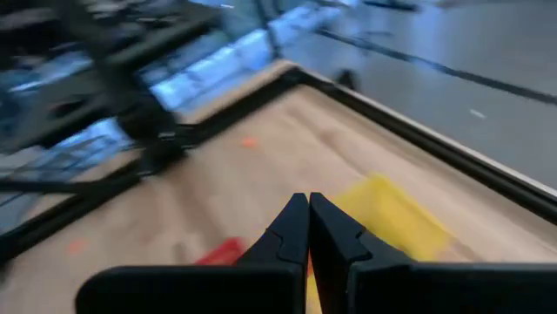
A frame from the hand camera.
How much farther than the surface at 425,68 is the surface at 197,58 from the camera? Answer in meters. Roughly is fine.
1.3 metres

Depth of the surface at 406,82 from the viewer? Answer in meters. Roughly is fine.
2.0 metres

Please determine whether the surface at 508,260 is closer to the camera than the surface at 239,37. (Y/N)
Y

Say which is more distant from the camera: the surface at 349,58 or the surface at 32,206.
the surface at 349,58

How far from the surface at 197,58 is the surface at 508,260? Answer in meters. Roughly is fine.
3.5 metres

